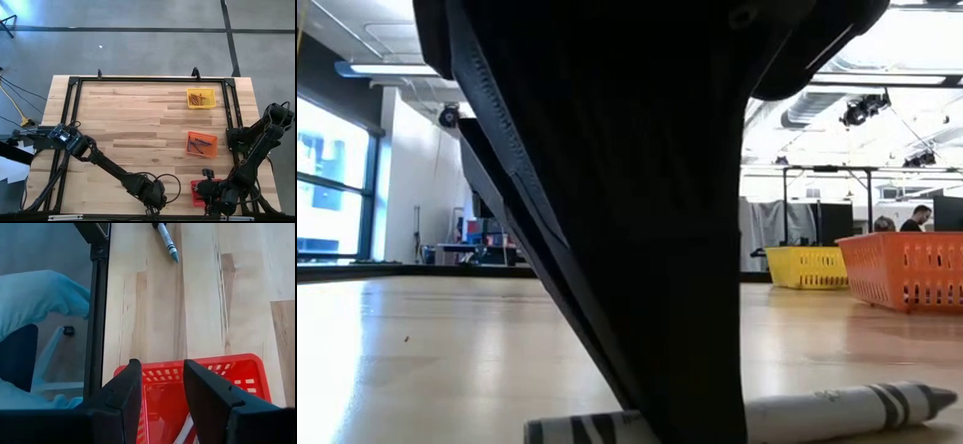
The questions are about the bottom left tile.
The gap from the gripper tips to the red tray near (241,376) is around 3.5 in.
